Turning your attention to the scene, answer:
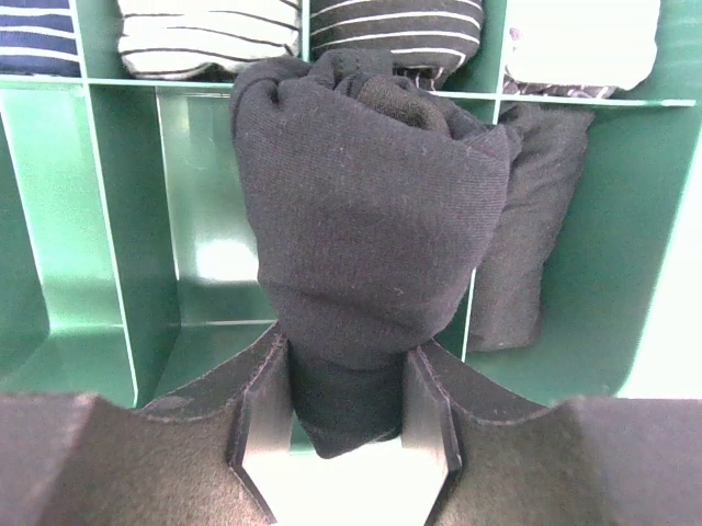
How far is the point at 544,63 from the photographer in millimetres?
144

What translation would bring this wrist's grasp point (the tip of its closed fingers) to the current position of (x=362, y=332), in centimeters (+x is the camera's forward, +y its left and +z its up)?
(-4.3, -0.4, 0.3)

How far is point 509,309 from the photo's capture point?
0.582ft

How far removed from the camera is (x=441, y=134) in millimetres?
89

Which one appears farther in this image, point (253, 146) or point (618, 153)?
point (618, 153)

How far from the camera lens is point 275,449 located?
9.5 centimetres

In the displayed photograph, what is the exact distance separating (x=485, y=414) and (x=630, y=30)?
0.447 feet

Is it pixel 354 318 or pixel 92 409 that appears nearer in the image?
pixel 92 409

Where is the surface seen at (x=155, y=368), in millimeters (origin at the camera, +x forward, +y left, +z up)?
(179, 82, -42)

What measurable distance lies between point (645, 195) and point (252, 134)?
0.146 metres

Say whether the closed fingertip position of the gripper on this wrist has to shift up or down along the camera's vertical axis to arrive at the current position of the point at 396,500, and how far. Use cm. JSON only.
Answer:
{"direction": "down", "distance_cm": 13.1}

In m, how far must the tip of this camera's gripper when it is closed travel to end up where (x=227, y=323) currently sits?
0.092

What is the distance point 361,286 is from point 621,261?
12.6cm

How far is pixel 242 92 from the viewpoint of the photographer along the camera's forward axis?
92 millimetres

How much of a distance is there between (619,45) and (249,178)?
12.6 centimetres

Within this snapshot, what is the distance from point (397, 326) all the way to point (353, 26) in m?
0.092

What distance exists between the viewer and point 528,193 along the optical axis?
159mm

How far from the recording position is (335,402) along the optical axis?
12.0 cm

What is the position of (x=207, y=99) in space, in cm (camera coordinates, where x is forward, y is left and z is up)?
(18.0, 6.0, 7.1)

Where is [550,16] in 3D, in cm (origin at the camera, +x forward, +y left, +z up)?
(13.9, -6.5, 8.2)

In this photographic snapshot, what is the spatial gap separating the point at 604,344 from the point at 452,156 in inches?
5.12

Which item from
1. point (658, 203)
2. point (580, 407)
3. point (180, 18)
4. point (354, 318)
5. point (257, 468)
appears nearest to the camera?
point (580, 407)

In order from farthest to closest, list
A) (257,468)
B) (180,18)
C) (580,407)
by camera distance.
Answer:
(180,18) → (257,468) → (580,407)

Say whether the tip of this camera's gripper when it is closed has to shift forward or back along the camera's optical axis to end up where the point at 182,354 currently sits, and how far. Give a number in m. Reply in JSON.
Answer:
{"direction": "forward", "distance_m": 0.050}

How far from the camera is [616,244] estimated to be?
0.556 feet

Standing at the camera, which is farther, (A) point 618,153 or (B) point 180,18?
(A) point 618,153

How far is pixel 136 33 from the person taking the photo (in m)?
0.128
